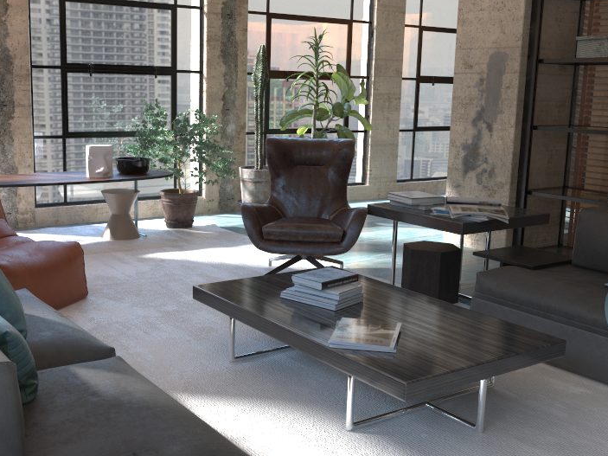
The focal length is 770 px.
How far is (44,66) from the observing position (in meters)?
6.74

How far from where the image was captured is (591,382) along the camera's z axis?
142 inches

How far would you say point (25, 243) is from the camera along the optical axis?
4.47 meters

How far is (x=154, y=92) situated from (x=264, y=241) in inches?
123

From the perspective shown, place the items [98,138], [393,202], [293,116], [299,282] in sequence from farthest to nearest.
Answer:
[293,116]
[98,138]
[393,202]
[299,282]

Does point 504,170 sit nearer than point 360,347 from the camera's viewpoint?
No

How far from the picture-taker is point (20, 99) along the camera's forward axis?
6580 mm

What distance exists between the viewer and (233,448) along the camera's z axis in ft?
6.61

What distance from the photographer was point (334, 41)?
8.66 meters

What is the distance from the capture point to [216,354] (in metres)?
3.72

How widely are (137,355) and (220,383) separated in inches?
21.4

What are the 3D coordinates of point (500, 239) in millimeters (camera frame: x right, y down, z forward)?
(1589, 91, 6326)

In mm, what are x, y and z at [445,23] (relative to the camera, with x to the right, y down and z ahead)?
(1761, -2542, 9665)

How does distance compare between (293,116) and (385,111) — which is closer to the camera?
(293,116)

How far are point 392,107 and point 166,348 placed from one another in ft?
20.0

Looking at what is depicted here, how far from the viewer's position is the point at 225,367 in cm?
355

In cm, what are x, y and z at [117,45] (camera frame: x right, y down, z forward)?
(-176, -172, 712)

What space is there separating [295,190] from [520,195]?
193 cm

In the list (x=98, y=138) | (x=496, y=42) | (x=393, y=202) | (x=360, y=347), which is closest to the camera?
(x=360, y=347)

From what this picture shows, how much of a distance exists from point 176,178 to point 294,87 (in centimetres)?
209

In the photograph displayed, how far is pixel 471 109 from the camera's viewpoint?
6.44m

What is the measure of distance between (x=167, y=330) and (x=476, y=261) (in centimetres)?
289

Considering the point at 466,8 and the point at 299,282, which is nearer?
the point at 299,282
